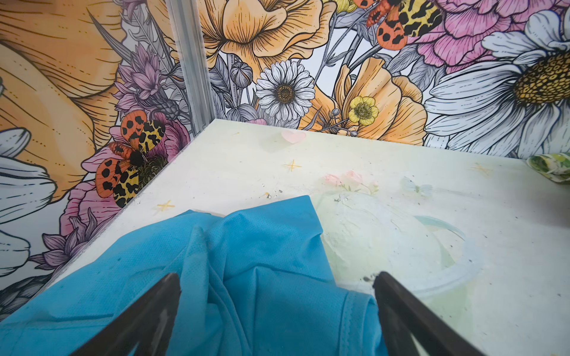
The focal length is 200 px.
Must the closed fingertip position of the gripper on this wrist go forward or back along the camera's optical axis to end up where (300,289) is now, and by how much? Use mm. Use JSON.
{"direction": "forward", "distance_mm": 58}

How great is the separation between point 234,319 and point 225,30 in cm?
44.0

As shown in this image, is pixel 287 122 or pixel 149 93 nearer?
pixel 149 93

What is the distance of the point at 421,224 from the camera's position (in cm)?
25.6

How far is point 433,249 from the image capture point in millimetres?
231

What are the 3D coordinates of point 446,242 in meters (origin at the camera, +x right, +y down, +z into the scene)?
(0.201, 0.079, 0.239)

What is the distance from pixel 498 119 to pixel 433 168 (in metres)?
0.167

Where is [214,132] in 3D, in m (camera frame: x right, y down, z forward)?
(-0.132, -0.076, 0.416)

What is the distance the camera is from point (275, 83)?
428 mm

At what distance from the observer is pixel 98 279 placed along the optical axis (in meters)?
0.167

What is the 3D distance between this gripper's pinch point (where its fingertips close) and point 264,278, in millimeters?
74

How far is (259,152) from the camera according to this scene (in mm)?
367

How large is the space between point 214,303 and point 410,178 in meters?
0.326

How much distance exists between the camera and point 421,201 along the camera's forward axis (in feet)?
0.942

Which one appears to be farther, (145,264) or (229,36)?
(229,36)

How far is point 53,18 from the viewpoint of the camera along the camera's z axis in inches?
8.18

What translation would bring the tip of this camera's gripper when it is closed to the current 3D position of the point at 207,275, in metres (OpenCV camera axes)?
(-0.048, 0.017, 0.045)

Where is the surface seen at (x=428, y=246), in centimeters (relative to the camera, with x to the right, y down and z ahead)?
(17.6, 8.2, 23.4)

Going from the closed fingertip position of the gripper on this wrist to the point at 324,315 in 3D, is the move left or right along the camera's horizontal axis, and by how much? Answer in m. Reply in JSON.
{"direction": "right", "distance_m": 0.033}

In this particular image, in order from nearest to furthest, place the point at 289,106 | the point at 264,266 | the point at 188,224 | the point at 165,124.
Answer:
the point at 264,266 < the point at 188,224 < the point at 165,124 < the point at 289,106

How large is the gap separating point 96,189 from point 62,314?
0.177m

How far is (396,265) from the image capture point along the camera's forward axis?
0.708ft

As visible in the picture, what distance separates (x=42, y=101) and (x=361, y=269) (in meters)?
0.374

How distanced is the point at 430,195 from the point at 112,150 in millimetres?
472

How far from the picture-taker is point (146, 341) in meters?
0.076

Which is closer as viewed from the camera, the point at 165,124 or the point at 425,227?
the point at 425,227

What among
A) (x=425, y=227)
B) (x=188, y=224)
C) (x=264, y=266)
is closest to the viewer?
(x=264, y=266)
